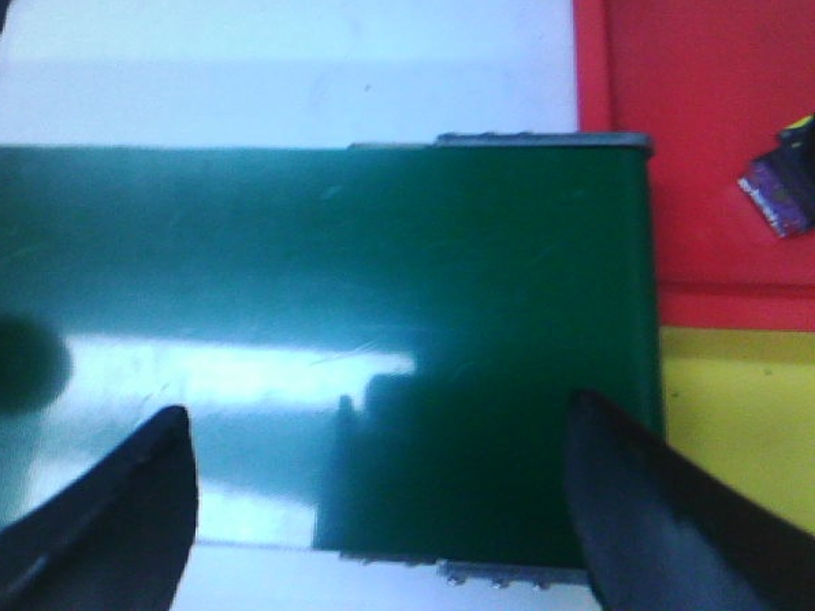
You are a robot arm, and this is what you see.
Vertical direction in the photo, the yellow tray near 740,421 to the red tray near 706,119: up.
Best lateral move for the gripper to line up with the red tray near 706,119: right.
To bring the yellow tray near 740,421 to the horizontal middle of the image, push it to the left.
